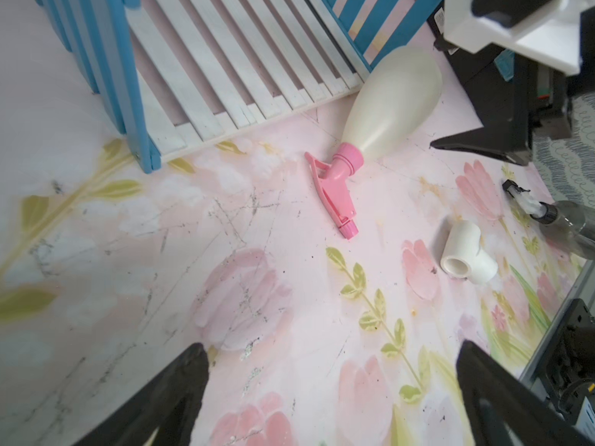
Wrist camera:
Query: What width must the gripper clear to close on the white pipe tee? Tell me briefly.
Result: 0.061 m wide.
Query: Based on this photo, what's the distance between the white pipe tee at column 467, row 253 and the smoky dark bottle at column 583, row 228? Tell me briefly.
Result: Roughly 0.288 m in a straight line.
